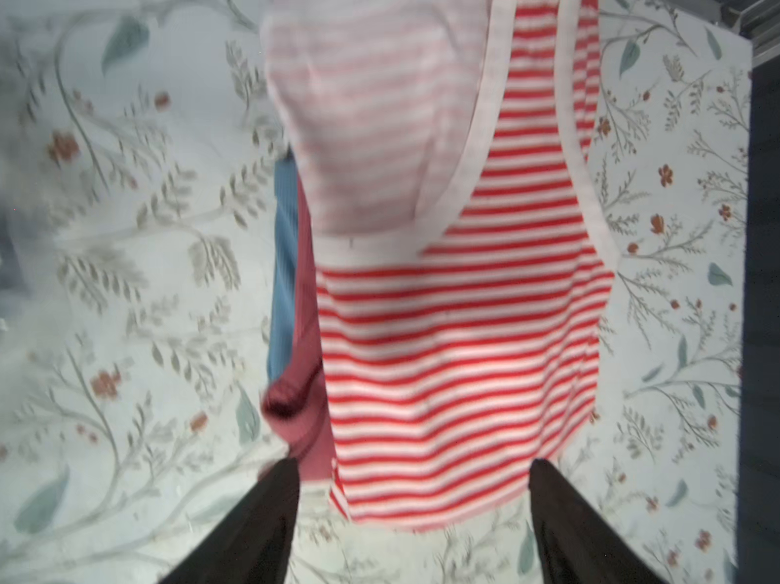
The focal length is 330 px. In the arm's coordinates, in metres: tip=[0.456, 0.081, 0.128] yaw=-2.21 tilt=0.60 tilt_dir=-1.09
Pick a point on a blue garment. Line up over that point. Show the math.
Blue garment: pixel (288, 223)
Going straight down, the gripper lands at: (381, 416)
Error right in the picture: about -0.045 m
Error up in the picture: about 0.090 m
Picture right, in the arm's axes = (cos(yaw), sin(yaw)) = (cos(-2.21), sin(-2.21)) = (-0.597, -0.803)
Picture up, in the arm's axes = (-sin(yaw), cos(yaw)) = (0.803, -0.597)
Move = error right * picture right + error up * picture up = -0.045 * (-0.597, -0.803) + 0.090 * (0.803, -0.597) = (0.099, -0.018) m
Target = tip + move = (0.456, 0.081) + (0.099, -0.018) = (0.555, 0.063) m
Distance to move = sqrt(0.099^2 + (-0.018)^2) = 0.101 m
Already lined up (within 0.02 m)? 0.101 >= 0.02, so no
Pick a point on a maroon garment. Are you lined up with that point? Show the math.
Maroon garment: pixel (295, 409)
Going straight down, the gripper lands at: (381, 416)
Error right in the picture: about -0.038 m
Error up in the picture: about 0.003 m
Picture right, in the arm's axes = (cos(yaw), sin(yaw)) = (cos(-2.21), sin(-2.21)) = (-0.597, -0.803)
Picture up, in the arm's axes = (-sin(yaw), cos(yaw)) = (0.803, -0.597)
Move = error right * picture right + error up * picture up = -0.038 * (-0.597, -0.803) + 0.003 * (0.803, -0.597) = (0.025, 0.029) m
Target = tip + move = (0.456, 0.081) + (0.025, 0.029) = (0.481, 0.110) m
Distance to move = sqrt(0.025^2 + 0.029^2) = 0.038 m
Lined up (within 0.02 m)? 0.038 >= 0.02, so no
